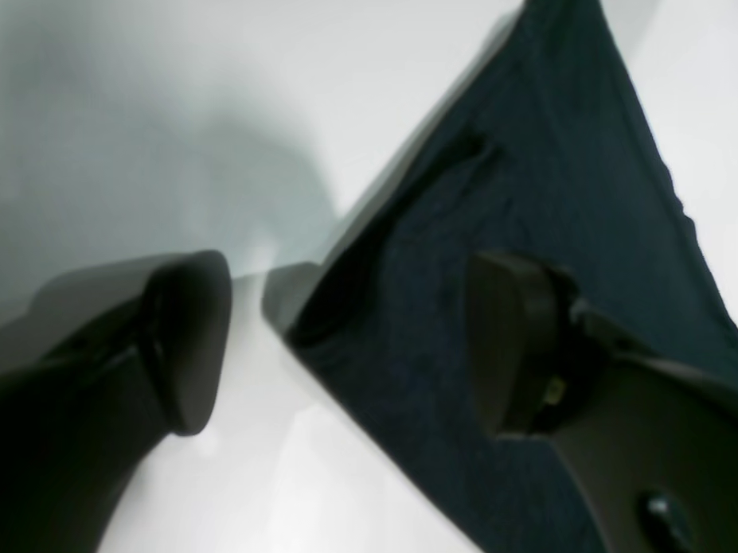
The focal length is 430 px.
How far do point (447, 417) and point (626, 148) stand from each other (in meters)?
0.256

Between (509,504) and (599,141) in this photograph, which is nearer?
(509,504)

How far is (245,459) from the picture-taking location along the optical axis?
0.420ft

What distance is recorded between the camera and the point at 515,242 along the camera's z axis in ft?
0.730

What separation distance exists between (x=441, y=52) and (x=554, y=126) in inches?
3.73

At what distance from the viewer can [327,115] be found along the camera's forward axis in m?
0.163

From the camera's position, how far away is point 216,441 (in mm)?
124

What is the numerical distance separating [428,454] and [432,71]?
0.167 metres

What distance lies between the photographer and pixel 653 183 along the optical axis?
1.115 ft

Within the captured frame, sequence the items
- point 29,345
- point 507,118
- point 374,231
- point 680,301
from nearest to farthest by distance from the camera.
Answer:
point 29,345 < point 374,231 < point 507,118 < point 680,301

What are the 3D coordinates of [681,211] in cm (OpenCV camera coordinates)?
(26.4, -5.5, 37.4)

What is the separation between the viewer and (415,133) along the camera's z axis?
0.619ft

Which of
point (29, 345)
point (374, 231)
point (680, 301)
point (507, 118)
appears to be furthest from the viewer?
point (680, 301)

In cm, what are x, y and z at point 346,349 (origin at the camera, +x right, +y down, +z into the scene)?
(-0.8, 2.6, 15.4)

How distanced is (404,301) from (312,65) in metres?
0.096

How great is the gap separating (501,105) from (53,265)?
212mm

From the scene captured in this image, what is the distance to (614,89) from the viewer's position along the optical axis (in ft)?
1.045

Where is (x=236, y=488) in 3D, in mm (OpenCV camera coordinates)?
(-39, 62, 125)

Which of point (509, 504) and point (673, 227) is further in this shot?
point (673, 227)

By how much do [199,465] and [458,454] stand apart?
106 millimetres

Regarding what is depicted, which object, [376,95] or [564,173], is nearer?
[376,95]

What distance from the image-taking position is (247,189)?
14.0 centimetres

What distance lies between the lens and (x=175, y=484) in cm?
11.6
